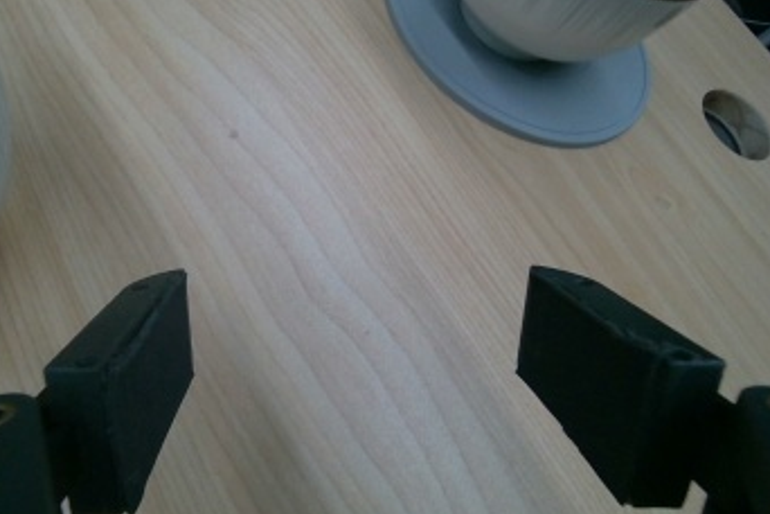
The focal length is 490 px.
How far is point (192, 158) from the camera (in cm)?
18.3
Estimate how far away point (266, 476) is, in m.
0.15
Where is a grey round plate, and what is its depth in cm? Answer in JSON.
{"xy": [568, 104], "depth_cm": 24.4}
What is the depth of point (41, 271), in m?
0.15
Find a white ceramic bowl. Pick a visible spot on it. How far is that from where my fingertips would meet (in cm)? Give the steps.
Where the fingertips would meet: at (355, 292), depth ~ 11.2 cm
White ceramic bowl: at (563, 28), depth ~ 19.5 cm
Forward = object depth - fingertip depth = 19.5 - 11.2 = 8.3 cm
Right of the fingertips ~ 9.1 cm
Down from the fingertips ~ -10.1 cm
Distance = sqrt(forward**2 + right**2 + down**2) = sqrt(8.3**2 + 9.1**2 + (-10.1)**2) = 15.9 cm
